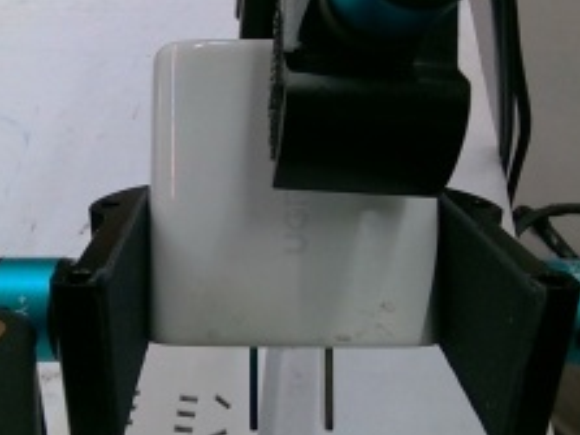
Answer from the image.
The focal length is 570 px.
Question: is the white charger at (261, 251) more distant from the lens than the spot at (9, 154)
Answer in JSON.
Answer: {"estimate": false}

